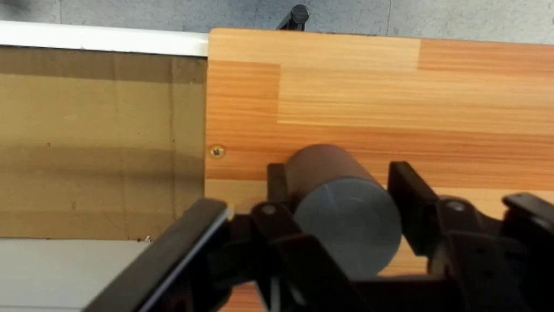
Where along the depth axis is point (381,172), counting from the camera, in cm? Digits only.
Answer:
21.4
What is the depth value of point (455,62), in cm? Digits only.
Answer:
20.3
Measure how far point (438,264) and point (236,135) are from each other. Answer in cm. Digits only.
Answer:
12.2
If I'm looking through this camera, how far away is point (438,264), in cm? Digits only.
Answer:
11.2
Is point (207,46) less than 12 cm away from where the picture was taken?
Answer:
No
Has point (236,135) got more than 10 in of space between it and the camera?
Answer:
No
